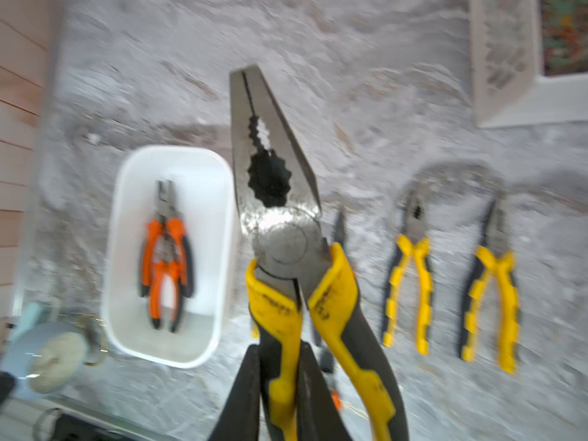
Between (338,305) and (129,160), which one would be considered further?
(129,160)

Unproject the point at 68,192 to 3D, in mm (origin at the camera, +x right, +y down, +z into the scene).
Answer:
(-393, -45, 407)

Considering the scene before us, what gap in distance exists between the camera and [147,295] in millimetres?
359

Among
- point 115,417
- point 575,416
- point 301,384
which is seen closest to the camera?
point 301,384

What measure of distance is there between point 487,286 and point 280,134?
33.2 centimetres

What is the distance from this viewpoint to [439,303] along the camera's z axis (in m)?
0.30

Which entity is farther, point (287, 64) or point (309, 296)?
point (287, 64)

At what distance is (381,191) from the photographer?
0.32 metres

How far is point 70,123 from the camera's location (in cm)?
41.4

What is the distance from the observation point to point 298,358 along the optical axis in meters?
0.08

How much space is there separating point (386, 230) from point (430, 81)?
0.18 meters

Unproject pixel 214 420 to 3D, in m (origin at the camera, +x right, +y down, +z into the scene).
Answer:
(-0.113, 0.264, 0.346)

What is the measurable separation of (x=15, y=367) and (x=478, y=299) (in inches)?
22.08

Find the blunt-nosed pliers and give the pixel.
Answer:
(278, 214)

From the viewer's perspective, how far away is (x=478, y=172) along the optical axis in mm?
305

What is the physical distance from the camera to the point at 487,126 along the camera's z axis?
0.30 metres

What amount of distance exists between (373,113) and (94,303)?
50.6 cm

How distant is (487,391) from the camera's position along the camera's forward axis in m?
0.29
